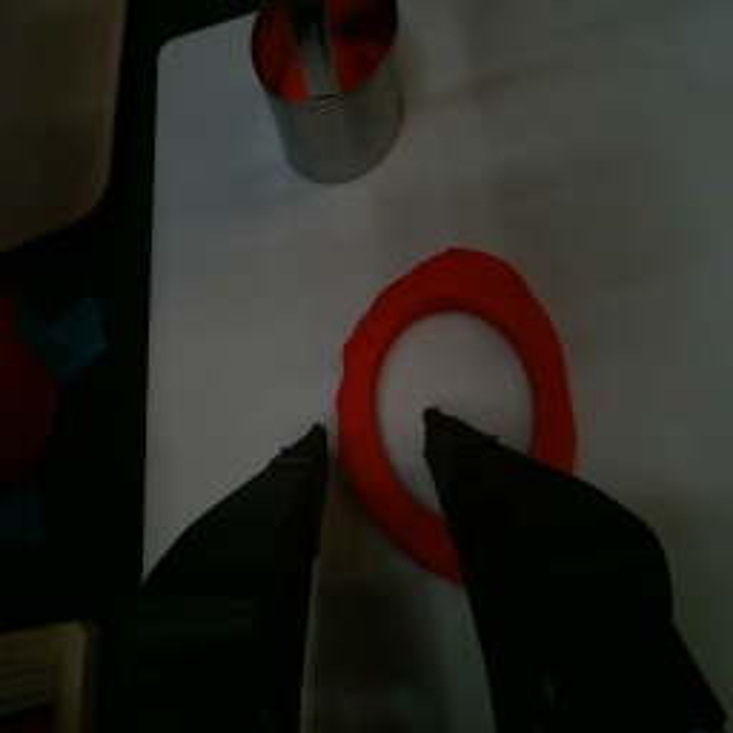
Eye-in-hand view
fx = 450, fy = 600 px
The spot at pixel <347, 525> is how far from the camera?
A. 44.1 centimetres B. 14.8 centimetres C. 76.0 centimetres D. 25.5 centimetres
B.
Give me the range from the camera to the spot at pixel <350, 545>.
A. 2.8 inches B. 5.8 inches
B.
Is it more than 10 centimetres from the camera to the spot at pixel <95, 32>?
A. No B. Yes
B.
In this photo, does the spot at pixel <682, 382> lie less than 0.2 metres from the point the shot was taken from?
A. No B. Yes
B.
